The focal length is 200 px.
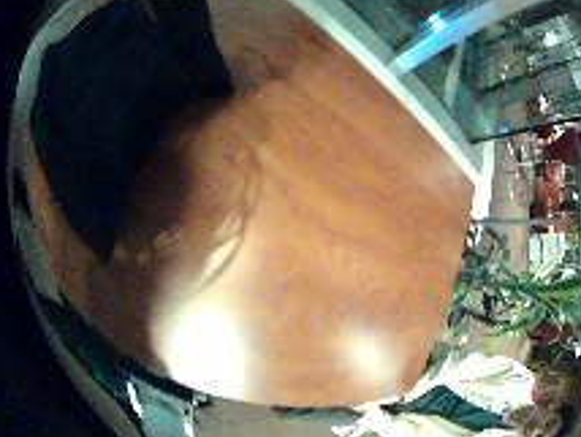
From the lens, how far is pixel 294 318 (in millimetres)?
303

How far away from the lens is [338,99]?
0.29 metres

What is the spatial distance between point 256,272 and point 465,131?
1186 millimetres

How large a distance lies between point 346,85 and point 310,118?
97 millimetres

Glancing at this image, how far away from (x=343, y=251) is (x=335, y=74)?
293mm

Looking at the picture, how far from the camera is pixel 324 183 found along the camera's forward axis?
297 mm

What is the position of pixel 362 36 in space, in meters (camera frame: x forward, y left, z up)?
(0.556, -0.219, 0.699)

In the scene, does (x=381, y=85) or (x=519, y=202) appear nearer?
(x=381, y=85)

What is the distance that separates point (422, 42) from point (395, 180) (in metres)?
0.55

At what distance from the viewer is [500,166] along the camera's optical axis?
1797 millimetres

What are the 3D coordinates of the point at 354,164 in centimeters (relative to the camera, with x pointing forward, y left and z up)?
(30.8, -9.9, 8.5)

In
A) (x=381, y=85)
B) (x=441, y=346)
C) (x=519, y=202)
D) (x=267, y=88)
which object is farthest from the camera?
(x=519, y=202)

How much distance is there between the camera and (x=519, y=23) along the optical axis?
0.487ft

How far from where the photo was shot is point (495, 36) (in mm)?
261

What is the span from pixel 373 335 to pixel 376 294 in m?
0.08

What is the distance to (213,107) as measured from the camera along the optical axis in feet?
0.82

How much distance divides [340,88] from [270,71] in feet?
0.39

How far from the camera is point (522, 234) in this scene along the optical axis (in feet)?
6.70

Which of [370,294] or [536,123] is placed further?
[536,123]

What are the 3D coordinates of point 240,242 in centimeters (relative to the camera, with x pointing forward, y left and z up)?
(27.7, 6.4, -3.2)

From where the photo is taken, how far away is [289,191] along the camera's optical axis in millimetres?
287

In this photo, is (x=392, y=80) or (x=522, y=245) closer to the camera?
(x=392, y=80)

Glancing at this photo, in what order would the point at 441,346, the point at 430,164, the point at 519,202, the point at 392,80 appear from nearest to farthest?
1. the point at 430,164
2. the point at 392,80
3. the point at 441,346
4. the point at 519,202
